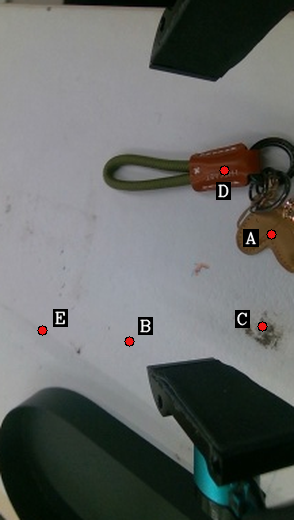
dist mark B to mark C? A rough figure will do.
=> 4 in
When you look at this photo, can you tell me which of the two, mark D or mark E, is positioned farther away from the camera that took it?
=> mark E
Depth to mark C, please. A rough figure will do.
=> 7 in
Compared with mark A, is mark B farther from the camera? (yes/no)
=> yes
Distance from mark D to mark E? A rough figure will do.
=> 9 in
